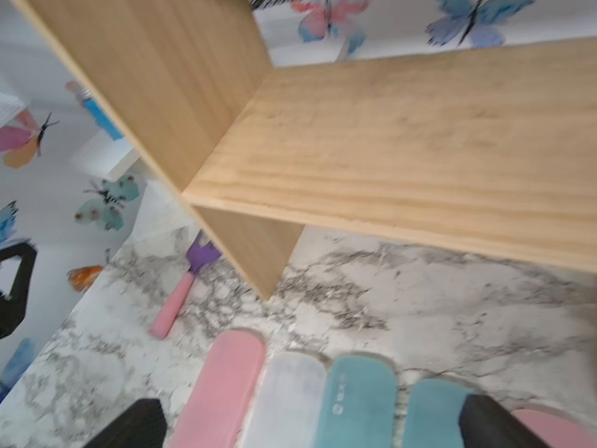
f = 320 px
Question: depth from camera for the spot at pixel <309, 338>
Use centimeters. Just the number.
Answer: 41.1

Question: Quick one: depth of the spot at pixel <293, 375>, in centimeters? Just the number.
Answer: 38.7

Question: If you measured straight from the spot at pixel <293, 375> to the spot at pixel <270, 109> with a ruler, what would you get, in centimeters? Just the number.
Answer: 29.2

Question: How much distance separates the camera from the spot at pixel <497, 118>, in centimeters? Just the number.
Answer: 23.9

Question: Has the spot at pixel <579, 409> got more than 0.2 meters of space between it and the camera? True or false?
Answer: true

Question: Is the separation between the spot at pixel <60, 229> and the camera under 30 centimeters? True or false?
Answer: false

